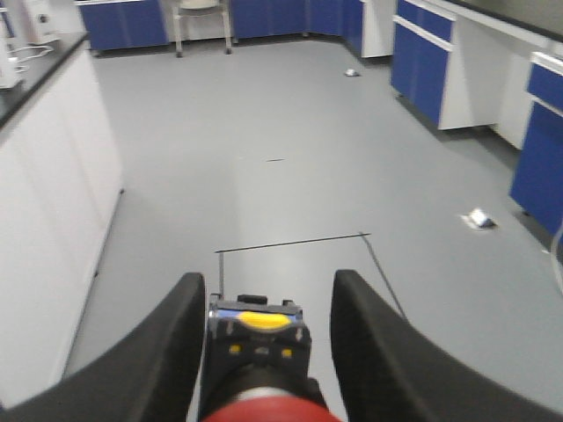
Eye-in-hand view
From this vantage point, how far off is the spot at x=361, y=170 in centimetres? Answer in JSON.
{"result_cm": 223}
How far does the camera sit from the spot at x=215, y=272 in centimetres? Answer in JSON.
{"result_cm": 166}
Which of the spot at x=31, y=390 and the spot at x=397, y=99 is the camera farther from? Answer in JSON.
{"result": "spot at x=397, y=99"}
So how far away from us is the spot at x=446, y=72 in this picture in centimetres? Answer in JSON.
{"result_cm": 224}
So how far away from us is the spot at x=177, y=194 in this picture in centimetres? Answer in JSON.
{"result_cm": 215}
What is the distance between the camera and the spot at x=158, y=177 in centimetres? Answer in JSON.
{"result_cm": 231}
